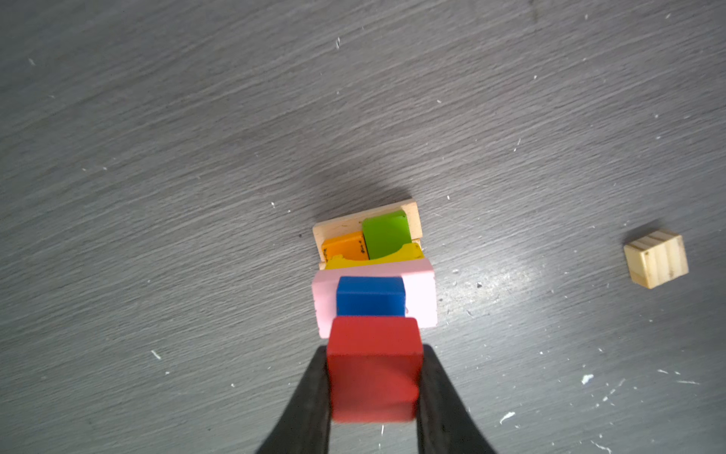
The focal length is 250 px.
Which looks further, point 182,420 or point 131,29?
point 182,420

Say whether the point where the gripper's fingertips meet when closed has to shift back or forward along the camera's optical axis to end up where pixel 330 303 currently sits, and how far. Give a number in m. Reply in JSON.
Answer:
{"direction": "forward", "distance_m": 0.026}

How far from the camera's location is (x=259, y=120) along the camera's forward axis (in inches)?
6.95

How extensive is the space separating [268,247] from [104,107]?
0.141 meters

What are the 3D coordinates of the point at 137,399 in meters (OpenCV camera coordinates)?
(-0.204, 0.148, 0.221)

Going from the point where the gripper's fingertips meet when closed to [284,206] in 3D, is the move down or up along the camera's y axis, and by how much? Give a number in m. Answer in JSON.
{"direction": "up", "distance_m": 0.059}

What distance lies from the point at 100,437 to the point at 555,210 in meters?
0.428

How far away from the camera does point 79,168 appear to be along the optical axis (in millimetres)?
182

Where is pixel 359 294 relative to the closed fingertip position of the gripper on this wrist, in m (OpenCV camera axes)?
(-0.004, -0.021, 0.013)

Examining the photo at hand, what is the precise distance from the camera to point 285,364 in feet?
0.705

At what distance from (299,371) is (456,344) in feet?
0.442

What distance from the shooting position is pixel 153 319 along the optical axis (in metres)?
0.206

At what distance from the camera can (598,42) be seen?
0.168 meters

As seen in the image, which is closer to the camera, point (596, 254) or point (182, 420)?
point (596, 254)

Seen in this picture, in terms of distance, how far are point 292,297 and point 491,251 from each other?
0.523ft

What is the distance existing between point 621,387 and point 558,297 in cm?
10.5

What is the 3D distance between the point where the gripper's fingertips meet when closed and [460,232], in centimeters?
12.7

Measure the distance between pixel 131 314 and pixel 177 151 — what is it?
13.3 centimetres

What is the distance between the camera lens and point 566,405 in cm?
22.3

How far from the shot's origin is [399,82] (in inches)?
6.77

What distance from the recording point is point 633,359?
215 mm

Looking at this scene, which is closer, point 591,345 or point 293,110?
point 293,110

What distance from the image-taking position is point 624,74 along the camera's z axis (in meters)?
0.171

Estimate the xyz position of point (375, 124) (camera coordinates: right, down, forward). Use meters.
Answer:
(0.004, -0.061, 0.177)

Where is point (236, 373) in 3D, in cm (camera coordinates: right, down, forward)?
(-11.4, 12.4, 21.6)
